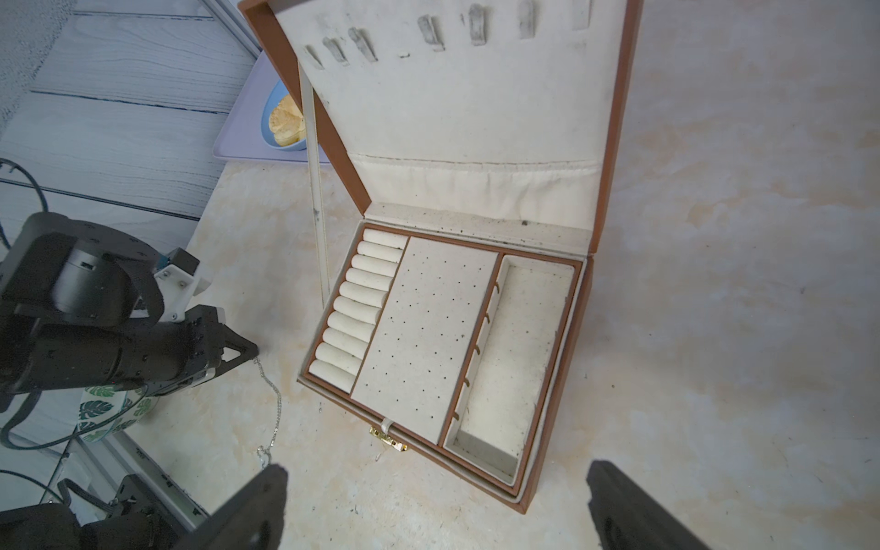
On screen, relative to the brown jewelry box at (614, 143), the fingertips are lower.
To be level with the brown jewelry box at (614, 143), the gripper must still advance 0.118 m.
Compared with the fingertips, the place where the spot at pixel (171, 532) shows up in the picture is lower.
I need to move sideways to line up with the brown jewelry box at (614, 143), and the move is 0.094 m to the right.
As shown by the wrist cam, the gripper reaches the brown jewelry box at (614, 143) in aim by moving up.
